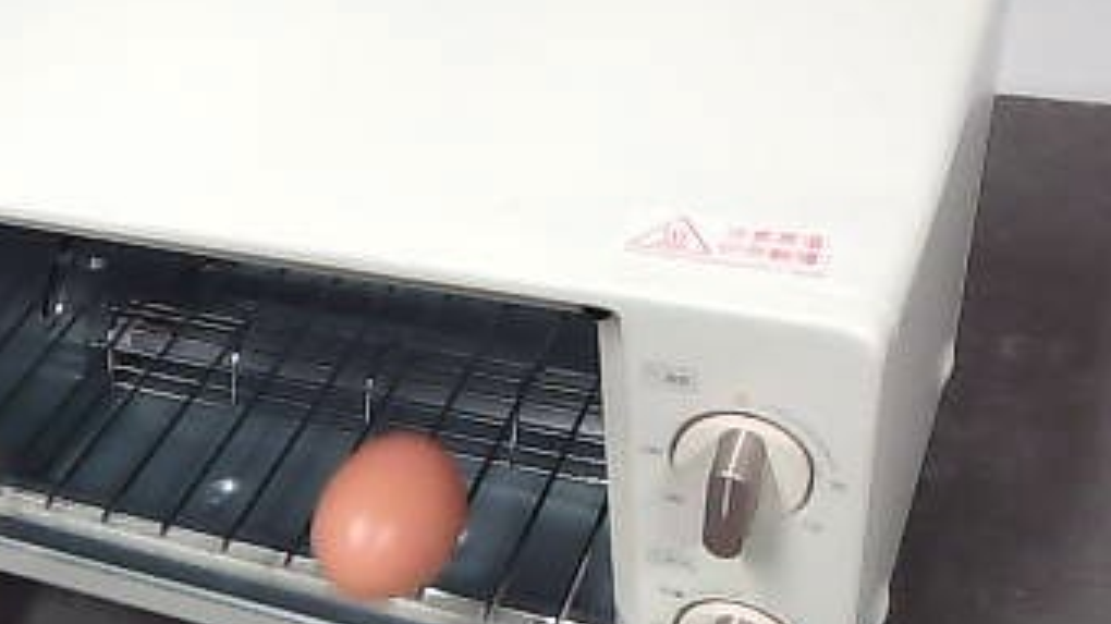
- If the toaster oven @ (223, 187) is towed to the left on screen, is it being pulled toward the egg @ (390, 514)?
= no
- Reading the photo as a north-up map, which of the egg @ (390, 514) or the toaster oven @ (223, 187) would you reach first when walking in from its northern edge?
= the toaster oven
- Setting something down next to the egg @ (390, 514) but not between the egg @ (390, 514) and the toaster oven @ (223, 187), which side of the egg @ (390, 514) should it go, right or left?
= right
